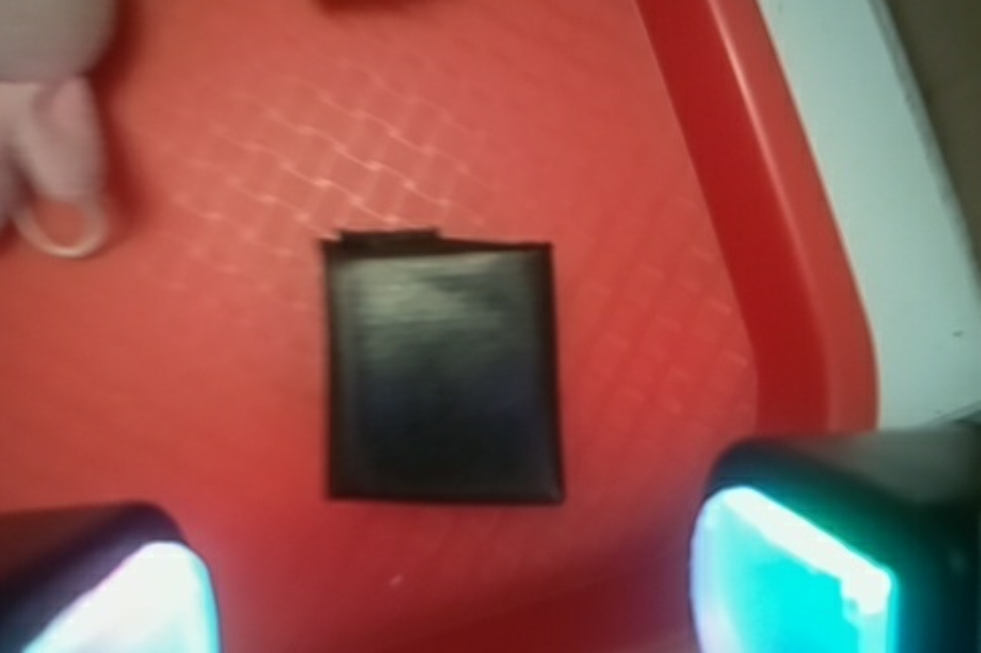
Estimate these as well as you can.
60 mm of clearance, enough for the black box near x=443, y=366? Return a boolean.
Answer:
true
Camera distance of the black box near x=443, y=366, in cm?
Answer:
Approximately 11.5 cm.
